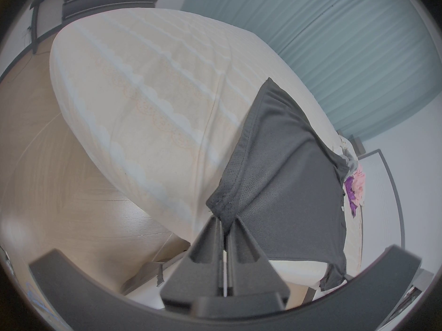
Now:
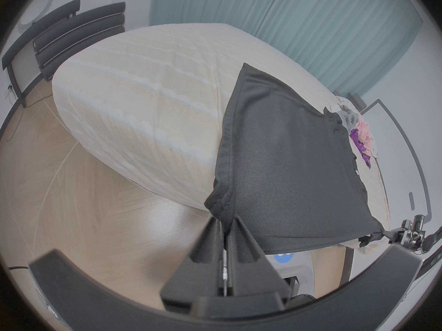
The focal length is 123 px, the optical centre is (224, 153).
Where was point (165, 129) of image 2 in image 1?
[123, 145]
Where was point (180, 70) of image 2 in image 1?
[177, 66]
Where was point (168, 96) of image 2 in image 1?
[144, 97]
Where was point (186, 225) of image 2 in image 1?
[149, 232]
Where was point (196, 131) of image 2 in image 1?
[163, 159]
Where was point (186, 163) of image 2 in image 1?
[141, 197]
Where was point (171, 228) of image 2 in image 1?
[132, 230]
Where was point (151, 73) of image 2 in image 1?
[140, 61]
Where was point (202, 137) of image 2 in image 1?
[168, 170]
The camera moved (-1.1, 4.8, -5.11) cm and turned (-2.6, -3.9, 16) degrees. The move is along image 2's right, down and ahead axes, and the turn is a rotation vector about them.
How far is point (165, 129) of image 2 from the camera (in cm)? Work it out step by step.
In image 1: (123, 145)
Lens distortion: too large to triangulate
Estimated depth ≈ 16.0 cm
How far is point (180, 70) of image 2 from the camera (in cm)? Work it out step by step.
In image 1: (177, 66)
Lens distortion: too large to triangulate
Estimated depth ≈ 22.1 cm
